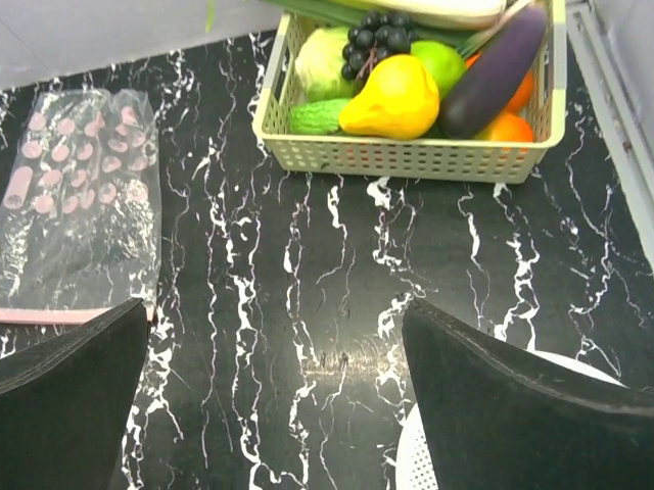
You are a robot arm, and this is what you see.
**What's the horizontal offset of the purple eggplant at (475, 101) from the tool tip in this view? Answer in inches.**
7.1 inches to the right

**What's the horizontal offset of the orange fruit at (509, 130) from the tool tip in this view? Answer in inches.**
8.9 inches to the right

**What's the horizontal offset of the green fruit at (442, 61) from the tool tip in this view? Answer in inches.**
6.5 inches to the right

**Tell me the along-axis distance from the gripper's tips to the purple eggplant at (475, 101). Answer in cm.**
around 27.0 centimetres

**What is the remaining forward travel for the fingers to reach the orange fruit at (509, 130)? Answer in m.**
around 0.276 metres

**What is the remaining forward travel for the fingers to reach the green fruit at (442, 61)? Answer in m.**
around 0.330 metres

